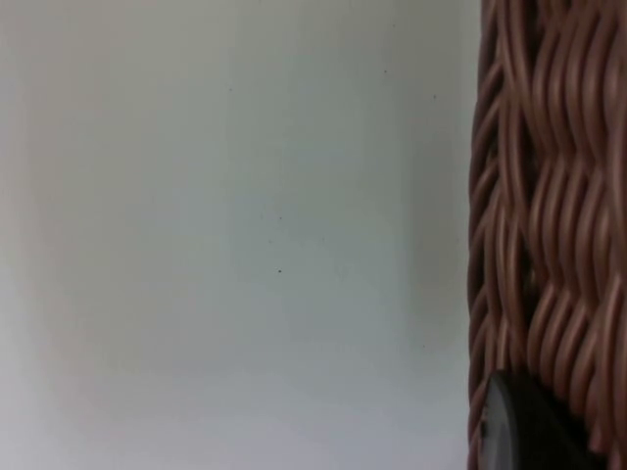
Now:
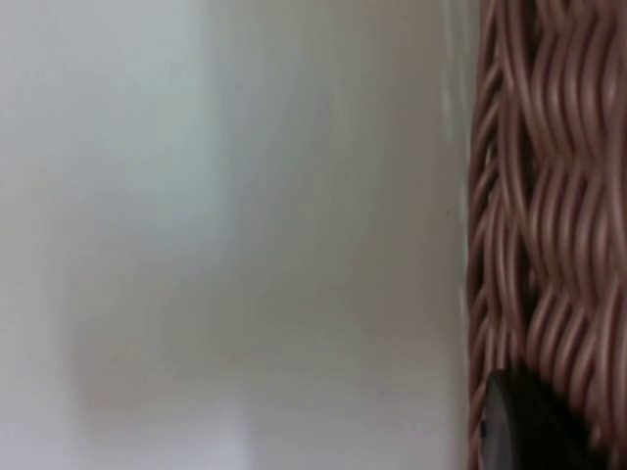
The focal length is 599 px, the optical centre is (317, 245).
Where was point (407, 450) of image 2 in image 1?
[370, 15]
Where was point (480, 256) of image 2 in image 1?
on the gripper
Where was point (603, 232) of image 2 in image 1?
moved
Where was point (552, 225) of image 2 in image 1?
moved
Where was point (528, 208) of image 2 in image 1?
moved
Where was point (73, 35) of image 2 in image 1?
out of view
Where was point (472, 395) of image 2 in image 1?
on the gripper
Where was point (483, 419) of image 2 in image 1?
on the gripper
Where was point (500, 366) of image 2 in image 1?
on the gripper
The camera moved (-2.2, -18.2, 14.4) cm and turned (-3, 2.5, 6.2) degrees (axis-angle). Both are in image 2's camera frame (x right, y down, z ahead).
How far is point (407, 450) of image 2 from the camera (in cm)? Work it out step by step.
Same point in image 1: (370, 15)
Lens distortion: small
Without the rotation = (370, 15) rotated by (3, -2.5, -6.2) degrees = (317, -24)
Shift in y = -24 - 450 = -474 px
Pixels from centre = -24 - 245 = -269 px
Depth = (focal length * move down - pixels from centre * move ahead) / shift = (599 * (-18.2) - (-269) * 14.4) / (-474) = (-10901.8 - (-3873.6)) / (-474) = -7028.2 / (-474) = 14.8 cm
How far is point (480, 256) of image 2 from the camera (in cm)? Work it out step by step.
Same point in image 1: it moves with the camera, so can't triangulate
Depth: about 11.7 cm
